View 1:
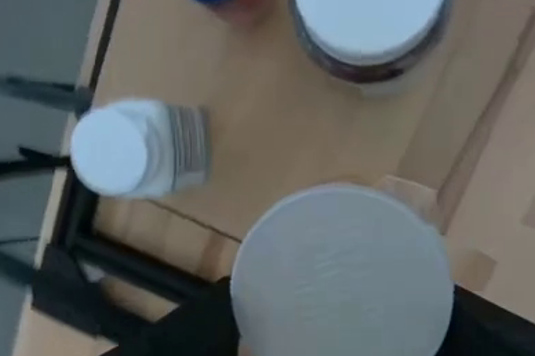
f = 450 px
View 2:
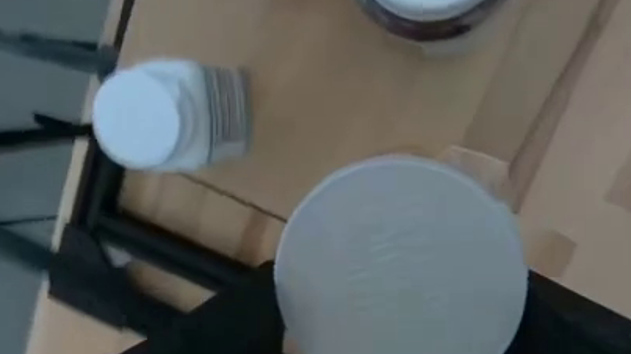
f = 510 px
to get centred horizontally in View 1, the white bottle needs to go right.
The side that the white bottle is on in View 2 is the left.
